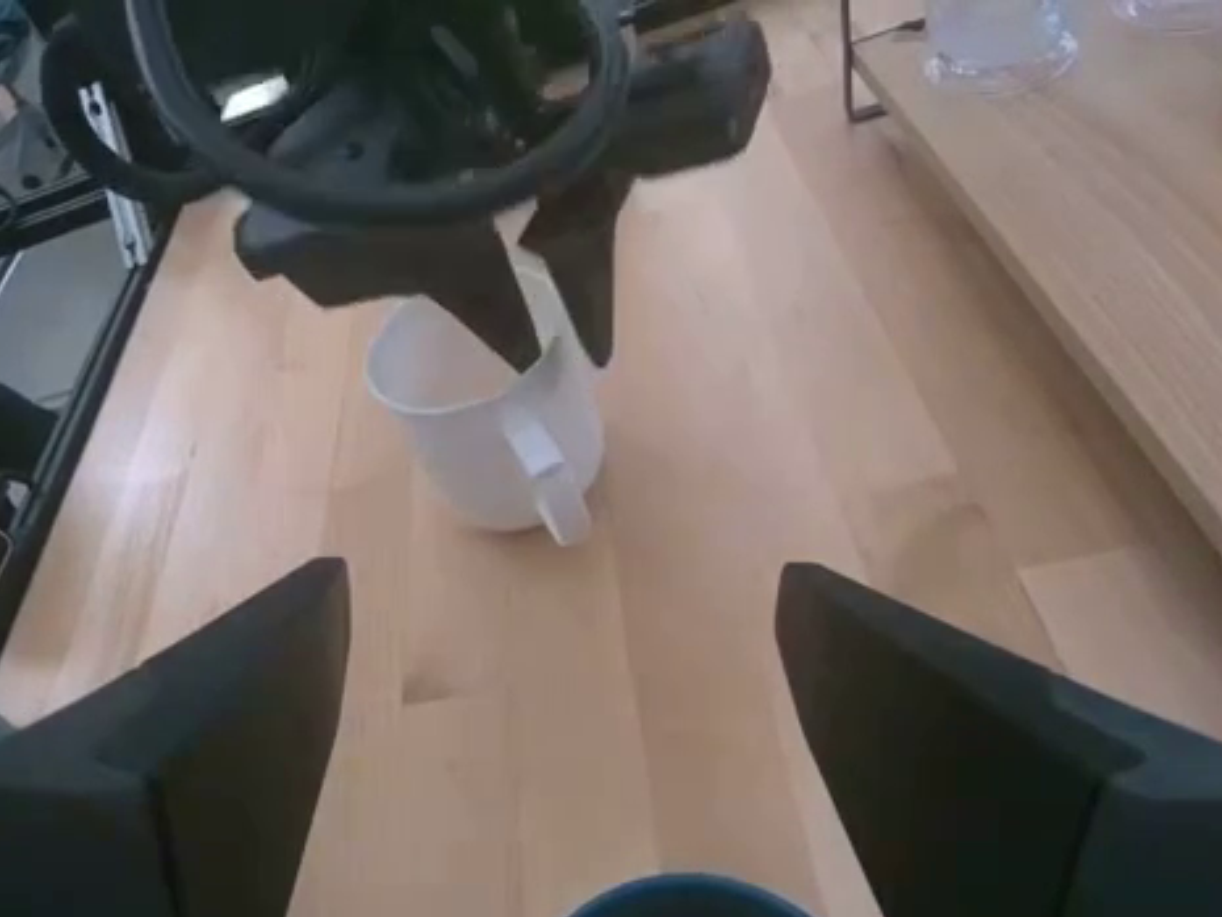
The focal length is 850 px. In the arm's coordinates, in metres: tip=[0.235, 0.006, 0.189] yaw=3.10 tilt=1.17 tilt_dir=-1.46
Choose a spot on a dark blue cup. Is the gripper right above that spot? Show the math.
Dark blue cup: at (671, 907)
Spot straight below the gripper: (694, 871)
Offset right in the image ≈ -0.007 m
Offset up in the image ≈ -0.003 m
Image right, in the arm's axes = (cos(yaw), sin(yaw)) = (cos(3.10), sin(3.10)) = (-0.999, 0.042)
Image up, in the arm's axes = (-sin(yaw), cos(yaw)) = (-0.042, -0.999)
Move = offset right * image right + offset up * image up = -0.007 * (-0.999, 0.042) + (-0.003) * (-0.042, -0.999) = (0.007, 0.003) m
Goal = tip + move = (0.235, 0.006) + (0.007, 0.003) = (0.242, 0.009) m
Distance to move = sqrt(0.007^2 + 0.003^2) = 0.008 m
Lined up (within 0.02 m)? 0.008 < 0.02, so yes
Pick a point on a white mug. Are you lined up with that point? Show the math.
White mug: at (503, 424)
Spot straight below the gripper: (694, 871)
Offset right in the image ≈ -0.050 m
Offset up in the image ≈ 0.180 m
Image right, in the arm's axes = (cos(yaw), sin(yaw)) = (cos(3.10), sin(3.10)) = (-0.999, 0.042)
Image up, in the arm's axes = (-sin(yaw), cos(yaw)) = (-0.042, -0.999)
Move = offset right * image right + offset up * image up = -0.050 * (-0.999, 0.042) + 0.180 * (-0.042, -0.999) = (0.042, -0.182) m
Goal = tip + move = (0.235, 0.006) + (0.042, -0.182) = (0.277, -0.176) m
Distance to move = sqrt(0.042^2 + (-0.182)^2) = 0.187 m
Lined up (within 0.02 m)? 0.187 >= 0.02, so no
